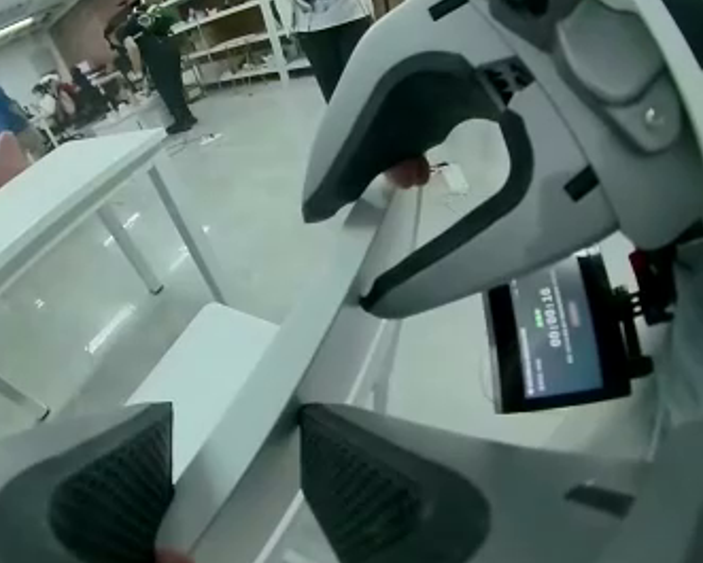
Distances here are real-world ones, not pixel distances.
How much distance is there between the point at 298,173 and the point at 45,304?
5.741 feet

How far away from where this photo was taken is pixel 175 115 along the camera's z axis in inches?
107.38

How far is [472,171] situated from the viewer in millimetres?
1724

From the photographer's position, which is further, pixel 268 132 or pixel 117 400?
pixel 268 132

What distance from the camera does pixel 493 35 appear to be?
0.09 meters

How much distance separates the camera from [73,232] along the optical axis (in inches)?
68.76

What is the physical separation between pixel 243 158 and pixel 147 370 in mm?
1690

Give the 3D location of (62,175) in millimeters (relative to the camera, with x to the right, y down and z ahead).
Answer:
(-660, -246, 513)

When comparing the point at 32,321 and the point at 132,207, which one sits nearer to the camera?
the point at 32,321

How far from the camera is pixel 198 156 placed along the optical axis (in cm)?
229.6

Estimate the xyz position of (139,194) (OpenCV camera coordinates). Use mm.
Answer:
(-1574, -658, 1983)

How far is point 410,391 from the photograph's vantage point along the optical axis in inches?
39.97

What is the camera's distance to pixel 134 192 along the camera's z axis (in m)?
2.02

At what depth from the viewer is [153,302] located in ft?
4.14

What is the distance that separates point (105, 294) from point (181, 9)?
15.315ft

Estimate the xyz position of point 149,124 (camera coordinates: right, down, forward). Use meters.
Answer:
(-2.027, -1.678, 2.629)

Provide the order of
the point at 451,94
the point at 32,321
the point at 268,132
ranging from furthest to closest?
the point at 268,132 → the point at 32,321 → the point at 451,94

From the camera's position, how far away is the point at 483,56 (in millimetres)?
91

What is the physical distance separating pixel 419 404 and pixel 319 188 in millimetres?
978

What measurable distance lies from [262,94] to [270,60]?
660mm

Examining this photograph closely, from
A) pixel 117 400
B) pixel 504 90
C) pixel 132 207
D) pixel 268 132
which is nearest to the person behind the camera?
pixel 504 90

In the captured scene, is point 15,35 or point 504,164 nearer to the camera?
point 504,164

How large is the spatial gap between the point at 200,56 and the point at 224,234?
12.805 feet
